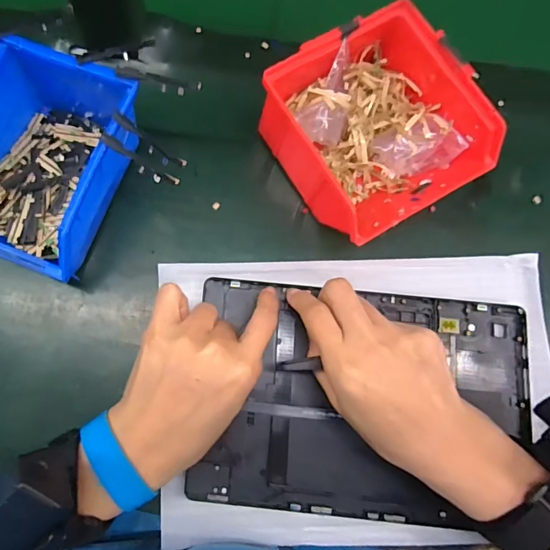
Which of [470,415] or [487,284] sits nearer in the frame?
[470,415]

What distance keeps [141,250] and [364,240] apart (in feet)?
0.54

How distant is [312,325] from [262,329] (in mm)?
33

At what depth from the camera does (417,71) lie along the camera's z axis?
327mm

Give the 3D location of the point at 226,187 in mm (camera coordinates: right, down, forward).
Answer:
(-42, -71, 330)

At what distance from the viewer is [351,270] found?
32.6 centimetres

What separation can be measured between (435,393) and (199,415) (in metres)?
0.14

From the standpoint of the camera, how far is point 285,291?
318mm

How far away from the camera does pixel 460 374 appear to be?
13.06 inches

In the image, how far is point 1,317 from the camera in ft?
0.91

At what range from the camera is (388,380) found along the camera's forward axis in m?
0.25

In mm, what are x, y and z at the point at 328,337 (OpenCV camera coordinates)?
(30, 39, 267)

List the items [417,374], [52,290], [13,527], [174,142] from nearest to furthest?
[13,527] → [417,374] → [52,290] → [174,142]

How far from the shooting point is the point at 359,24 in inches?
11.84

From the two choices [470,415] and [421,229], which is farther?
[421,229]

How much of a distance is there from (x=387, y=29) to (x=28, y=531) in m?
0.39

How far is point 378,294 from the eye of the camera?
0.33m

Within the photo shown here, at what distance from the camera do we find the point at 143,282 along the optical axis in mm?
303

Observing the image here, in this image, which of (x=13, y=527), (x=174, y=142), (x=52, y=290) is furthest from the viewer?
(x=174, y=142)

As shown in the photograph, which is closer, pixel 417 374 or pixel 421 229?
pixel 417 374

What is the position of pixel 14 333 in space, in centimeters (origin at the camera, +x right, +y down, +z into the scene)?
(-19.7, 4.4, 27.7)

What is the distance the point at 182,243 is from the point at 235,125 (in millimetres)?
112

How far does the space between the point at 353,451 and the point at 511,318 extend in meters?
0.15
